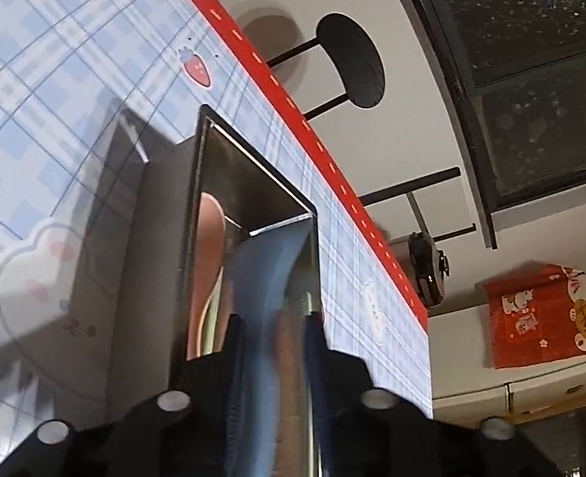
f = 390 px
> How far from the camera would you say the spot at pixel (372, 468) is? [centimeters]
Somewhere near 6.7 centimeters.
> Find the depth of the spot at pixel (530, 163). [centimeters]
Roughly 143.2 centimeters.
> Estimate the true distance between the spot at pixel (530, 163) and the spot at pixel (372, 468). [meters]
The distance is about 1.731 meters.
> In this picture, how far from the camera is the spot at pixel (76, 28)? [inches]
5.5 inches or so.
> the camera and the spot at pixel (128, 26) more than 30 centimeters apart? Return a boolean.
false
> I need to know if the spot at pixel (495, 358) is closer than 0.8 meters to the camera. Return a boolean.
false
